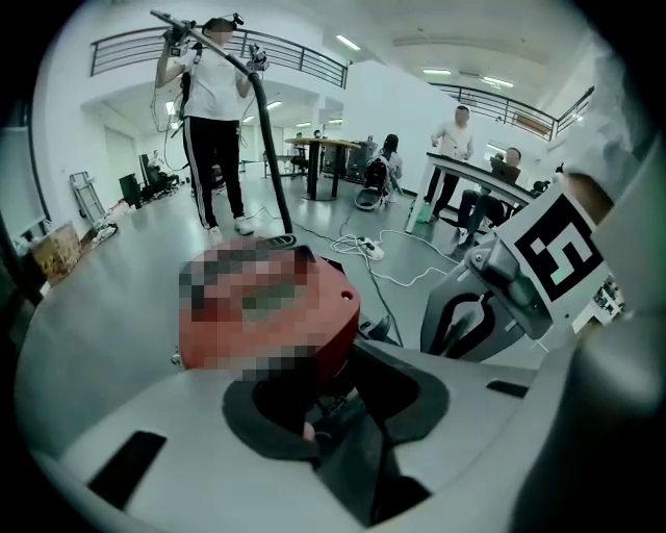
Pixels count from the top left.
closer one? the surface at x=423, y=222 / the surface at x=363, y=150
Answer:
surface at x=423, y=222
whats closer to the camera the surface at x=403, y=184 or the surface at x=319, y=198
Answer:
surface at x=319, y=198
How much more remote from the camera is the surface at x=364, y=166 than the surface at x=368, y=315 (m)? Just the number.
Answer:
2.82
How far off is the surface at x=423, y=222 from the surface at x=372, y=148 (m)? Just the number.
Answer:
2.62
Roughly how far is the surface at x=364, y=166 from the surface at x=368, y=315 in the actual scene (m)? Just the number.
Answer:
3.94
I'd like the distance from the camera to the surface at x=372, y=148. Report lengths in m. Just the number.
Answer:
3.23
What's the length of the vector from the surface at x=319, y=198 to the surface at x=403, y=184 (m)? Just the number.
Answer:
2.79
